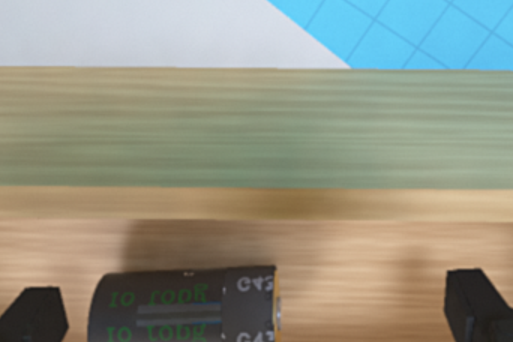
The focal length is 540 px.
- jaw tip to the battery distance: 34 mm
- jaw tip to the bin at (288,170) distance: 63 mm
